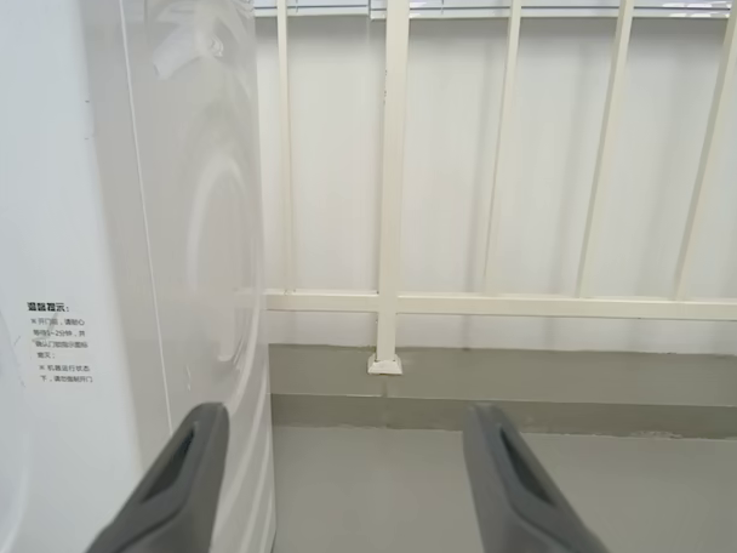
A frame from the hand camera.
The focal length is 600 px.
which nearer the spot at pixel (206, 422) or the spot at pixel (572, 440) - the spot at pixel (206, 422)
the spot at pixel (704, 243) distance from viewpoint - 4 feet
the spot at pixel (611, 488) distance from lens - 3 feet
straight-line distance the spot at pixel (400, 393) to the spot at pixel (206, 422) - 4 feet
